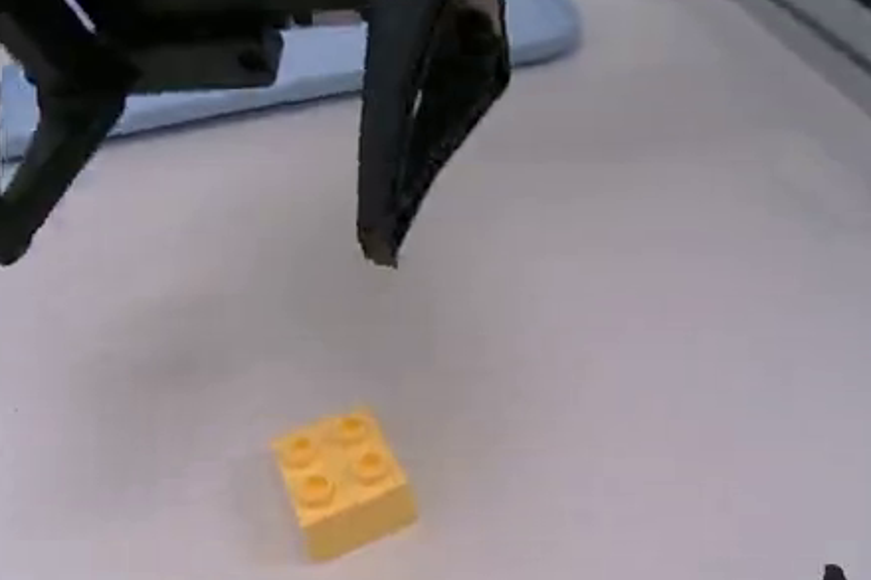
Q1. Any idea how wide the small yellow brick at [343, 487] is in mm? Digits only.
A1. 32

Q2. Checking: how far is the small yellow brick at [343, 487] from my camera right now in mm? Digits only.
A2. 217

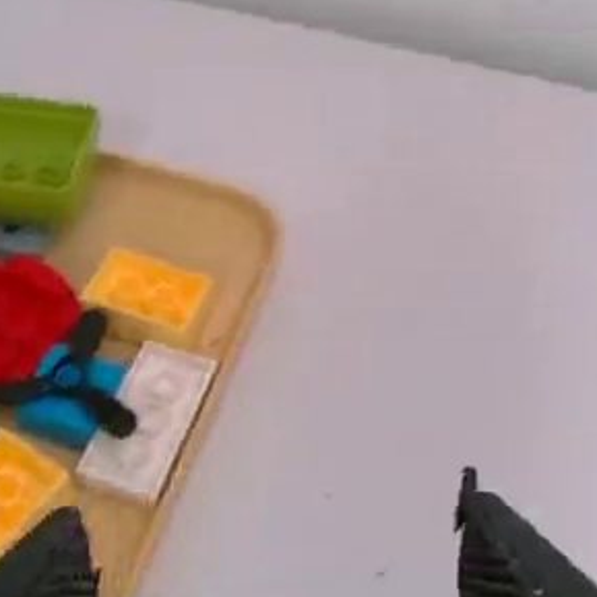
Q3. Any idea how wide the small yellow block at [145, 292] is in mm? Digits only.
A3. 49

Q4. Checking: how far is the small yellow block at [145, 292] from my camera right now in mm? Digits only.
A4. 343

